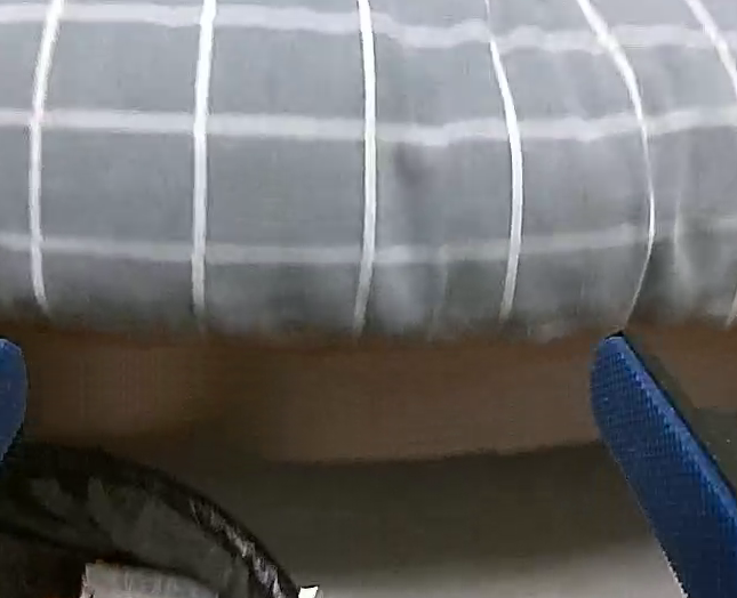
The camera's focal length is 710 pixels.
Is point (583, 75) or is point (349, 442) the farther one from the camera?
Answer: Point (349, 442)
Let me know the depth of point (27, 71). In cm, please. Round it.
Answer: 18 cm
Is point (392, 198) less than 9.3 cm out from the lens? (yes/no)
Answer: No
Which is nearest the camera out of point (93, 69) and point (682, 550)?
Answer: Point (682, 550)
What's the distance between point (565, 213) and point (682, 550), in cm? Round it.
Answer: 14 cm
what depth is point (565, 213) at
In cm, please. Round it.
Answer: 21 cm
